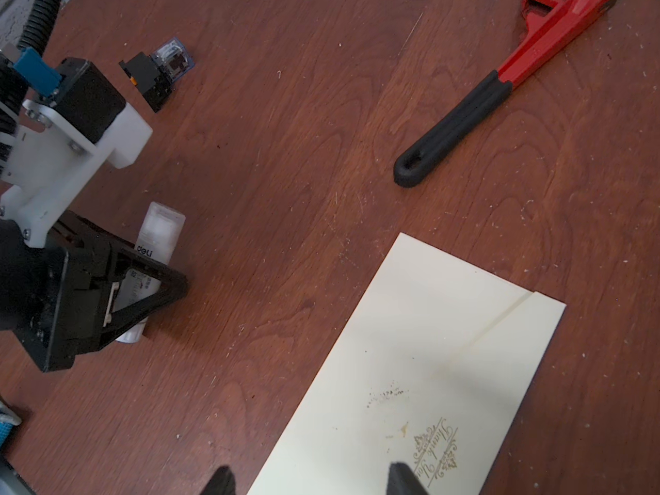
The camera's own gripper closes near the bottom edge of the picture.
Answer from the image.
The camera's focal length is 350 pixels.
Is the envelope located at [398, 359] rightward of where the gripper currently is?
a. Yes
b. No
a. Yes
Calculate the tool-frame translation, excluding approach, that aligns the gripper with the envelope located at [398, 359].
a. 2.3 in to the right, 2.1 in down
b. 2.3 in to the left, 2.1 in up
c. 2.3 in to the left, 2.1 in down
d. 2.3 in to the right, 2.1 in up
a. 2.3 in to the right, 2.1 in down
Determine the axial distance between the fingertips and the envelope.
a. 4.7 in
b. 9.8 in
a. 4.7 in
